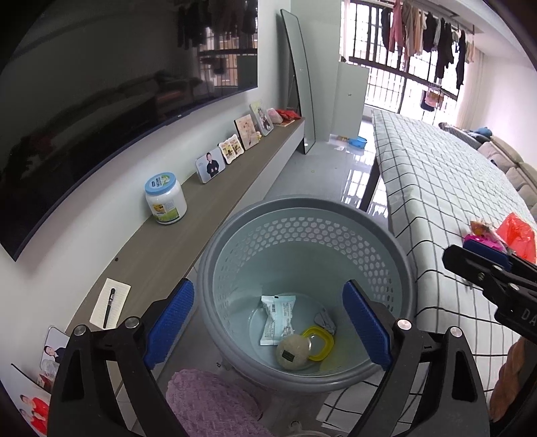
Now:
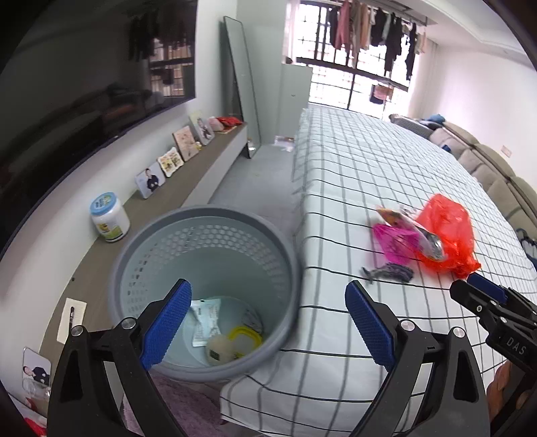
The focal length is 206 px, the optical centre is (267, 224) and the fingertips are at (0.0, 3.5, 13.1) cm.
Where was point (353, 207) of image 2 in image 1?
[447, 216]
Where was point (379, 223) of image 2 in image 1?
[468, 234]
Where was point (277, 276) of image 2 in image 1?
[376, 277]
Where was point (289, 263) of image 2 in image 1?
[403, 264]
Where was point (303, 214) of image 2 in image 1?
[411, 218]
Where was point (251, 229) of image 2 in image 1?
[357, 226]
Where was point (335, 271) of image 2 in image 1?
[447, 275]
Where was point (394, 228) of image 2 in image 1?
[484, 240]
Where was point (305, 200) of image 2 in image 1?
[409, 203]
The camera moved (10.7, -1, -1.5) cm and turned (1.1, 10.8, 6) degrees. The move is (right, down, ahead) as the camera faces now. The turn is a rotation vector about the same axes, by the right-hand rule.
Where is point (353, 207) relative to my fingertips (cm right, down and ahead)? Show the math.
In image 1: (447, 216)
Lens distortion: too large to triangulate
Depth by eye ≈ 31.2 cm
Right of the camera ≈ 13.8 cm
Down from the camera ≈ -2.6 cm
From the fingertips = (right, down, depth) - fingertips = (13.8, -2.6, 31.2) - (0.0, 3.5, 13.1) = (13.8, -6.1, 18.1) cm
Between the fingers? no
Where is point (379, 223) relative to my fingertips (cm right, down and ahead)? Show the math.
In image 1: (468, 234)
Lens distortion: too large to triangulate
Depth by eye ≈ 27.0 cm
Right of the camera ≈ 16.3 cm
Down from the camera ≈ -0.1 cm
From the fingertips = (right, down, depth) - fingertips = (16.3, -0.1, 27.0) - (0.0, 3.5, 13.1) = (16.3, -3.6, 13.9) cm
Between the fingers? no
